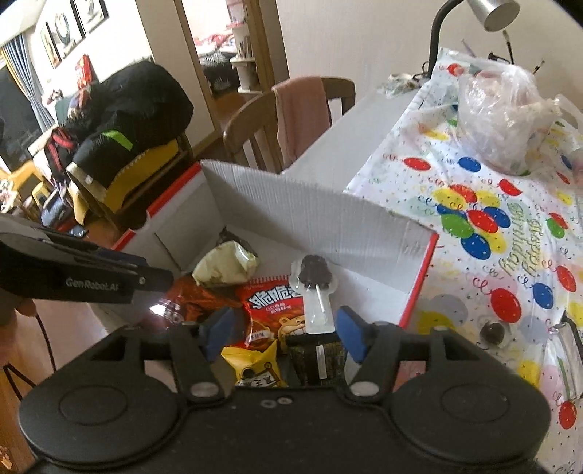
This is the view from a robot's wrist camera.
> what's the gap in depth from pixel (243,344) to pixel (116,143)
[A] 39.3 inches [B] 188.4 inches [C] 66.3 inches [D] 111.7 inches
A
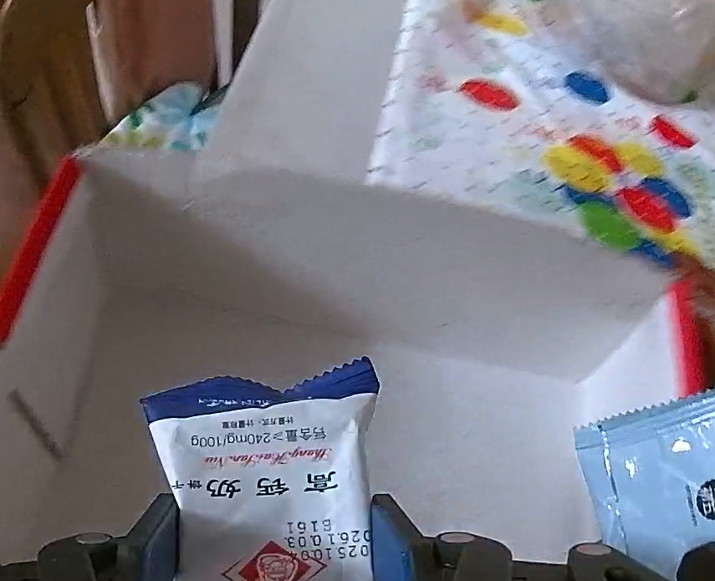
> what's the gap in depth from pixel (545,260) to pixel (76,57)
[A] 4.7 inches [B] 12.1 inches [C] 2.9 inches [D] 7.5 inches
B
